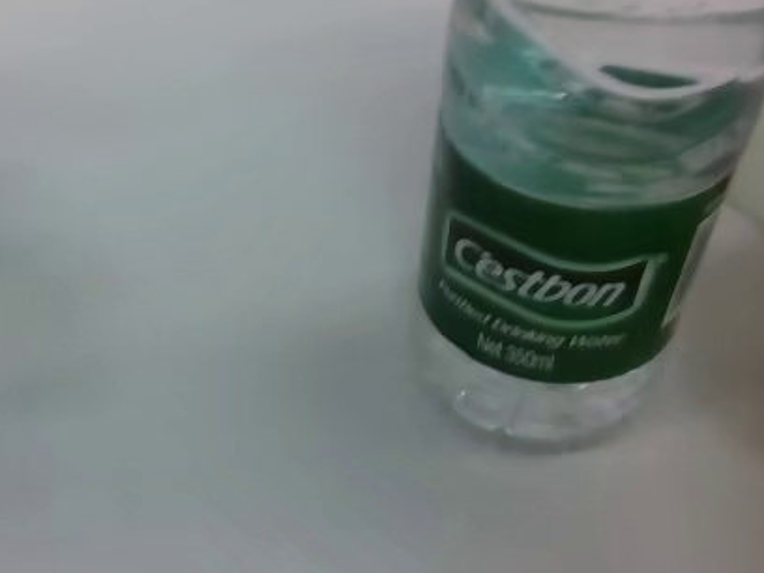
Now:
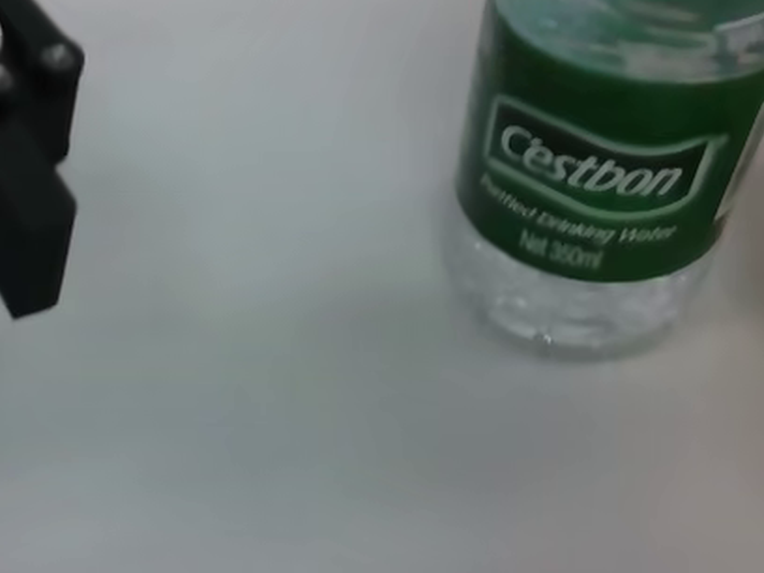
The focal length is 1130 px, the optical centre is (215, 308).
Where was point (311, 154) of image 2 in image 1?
[285, 241]
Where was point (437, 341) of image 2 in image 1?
[402, 432]
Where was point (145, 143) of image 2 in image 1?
[125, 230]
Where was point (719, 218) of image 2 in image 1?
[667, 323]
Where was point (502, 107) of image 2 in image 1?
[454, 222]
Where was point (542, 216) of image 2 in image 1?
[495, 322]
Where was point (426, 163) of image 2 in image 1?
[395, 251]
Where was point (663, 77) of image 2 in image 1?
[602, 203]
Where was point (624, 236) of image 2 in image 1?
[574, 342]
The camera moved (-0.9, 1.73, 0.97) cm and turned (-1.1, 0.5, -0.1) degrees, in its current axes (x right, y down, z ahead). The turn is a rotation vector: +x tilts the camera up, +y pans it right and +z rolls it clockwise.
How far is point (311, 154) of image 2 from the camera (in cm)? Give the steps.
In image 1: (285, 241)
Lens distortion: small
With the camera's turn undone = (285, 241) rotated by (1.1, -0.5, 0.1) degrees = (275, 219)
Disparity in y = 219 - 154 = 65 px
Pixels from centre = 219 - 308 = -89 px
Depth = (focal length * move down - pixels from centre * move ahead) / disparity = (1130 * 1.73 - (-89) * 0.97) / 65 = (1954.9 - (-86.33)) / 65 = 2041.23 / 65 = 31.4 cm
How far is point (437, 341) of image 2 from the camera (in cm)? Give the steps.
In image 1: (402, 432)
Lens distortion: small
With the camera's turn undone = (402, 432) rotated by (1.1, -0.5, 0.1) degrees = (391, 410)
Disparity in y = 410 - 341 = 69 px
Pixels from centre = 410 - 308 = 102 px
Depth = (focal length * move down - pixels from centre * move ahead) / disparity = (1130 * 1.73 - 102 * 0.97) / 69 = (1954.9 - 98.94) / 69 = 1855.96 / 69 = 26.9 cm
